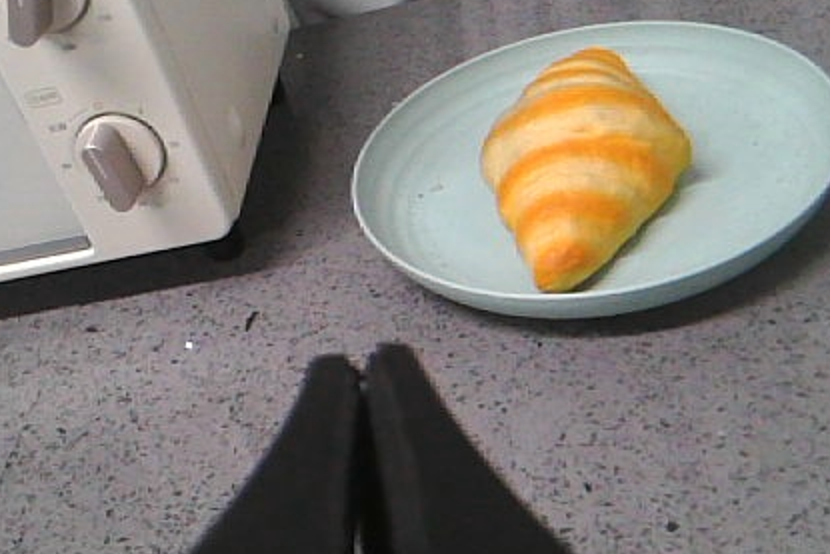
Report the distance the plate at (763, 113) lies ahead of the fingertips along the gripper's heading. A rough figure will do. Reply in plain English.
Approx. 30 cm.
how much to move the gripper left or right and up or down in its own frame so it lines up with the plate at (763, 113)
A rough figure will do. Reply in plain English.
Move 17 cm right and 6 cm down.
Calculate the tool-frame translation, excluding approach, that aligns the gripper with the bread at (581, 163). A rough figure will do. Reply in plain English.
You'd move 8 cm right and 6 cm down.
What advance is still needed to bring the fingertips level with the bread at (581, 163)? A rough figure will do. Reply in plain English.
Estimated 25 cm.
